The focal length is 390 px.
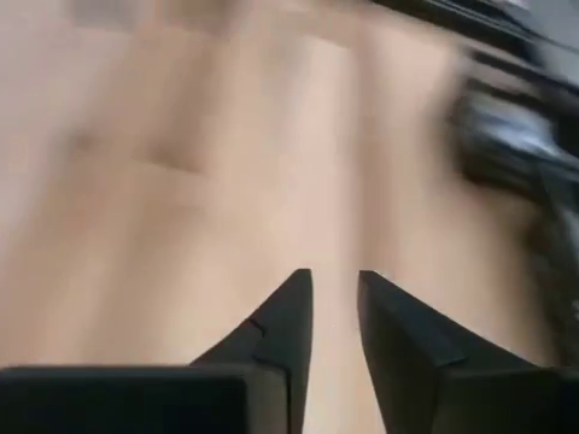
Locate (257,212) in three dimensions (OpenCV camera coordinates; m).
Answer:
(-0.019, -0.003, 0.235)

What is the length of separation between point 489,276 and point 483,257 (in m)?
0.015

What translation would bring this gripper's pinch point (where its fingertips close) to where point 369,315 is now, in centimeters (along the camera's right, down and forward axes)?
(0.6, 0.4, -1.7)

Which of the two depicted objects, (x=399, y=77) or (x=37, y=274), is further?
(x=399, y=77)

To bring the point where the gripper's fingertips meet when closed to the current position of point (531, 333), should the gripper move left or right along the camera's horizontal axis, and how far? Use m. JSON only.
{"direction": "right", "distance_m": 0.139}

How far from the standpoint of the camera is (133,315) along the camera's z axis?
7.25 inches

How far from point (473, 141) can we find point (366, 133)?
0.078 m

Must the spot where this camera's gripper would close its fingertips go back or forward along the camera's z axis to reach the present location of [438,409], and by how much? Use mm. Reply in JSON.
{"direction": "back", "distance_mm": 50}

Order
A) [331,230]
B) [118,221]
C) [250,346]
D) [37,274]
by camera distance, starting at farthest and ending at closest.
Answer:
1. [331,230]
2. [118,221]
3. [37,274]
4. [250,346]

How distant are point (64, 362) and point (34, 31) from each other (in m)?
0.217

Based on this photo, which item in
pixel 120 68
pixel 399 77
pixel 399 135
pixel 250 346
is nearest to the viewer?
pixel 250 346

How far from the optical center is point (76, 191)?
0.209m

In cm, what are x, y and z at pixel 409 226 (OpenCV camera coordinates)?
(8.1, 0.6, 26.4)

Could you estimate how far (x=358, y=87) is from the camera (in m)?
0.332

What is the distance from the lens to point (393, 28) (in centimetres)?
40.6

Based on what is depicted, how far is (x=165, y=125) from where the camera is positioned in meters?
0.250

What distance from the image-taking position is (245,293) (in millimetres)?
205

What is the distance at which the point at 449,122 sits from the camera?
33.0 cm

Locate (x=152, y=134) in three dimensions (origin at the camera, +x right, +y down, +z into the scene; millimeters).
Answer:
(-84, -51, 243)

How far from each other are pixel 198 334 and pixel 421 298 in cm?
13.2

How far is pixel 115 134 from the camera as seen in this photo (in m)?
0.235

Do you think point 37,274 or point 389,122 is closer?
point 37,274

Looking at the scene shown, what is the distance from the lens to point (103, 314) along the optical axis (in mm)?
180

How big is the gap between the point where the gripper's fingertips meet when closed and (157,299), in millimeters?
115

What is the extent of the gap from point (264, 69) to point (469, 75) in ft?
0.575

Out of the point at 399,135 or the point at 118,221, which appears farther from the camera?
the point at 399,135

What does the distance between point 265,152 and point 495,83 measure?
0.721ft
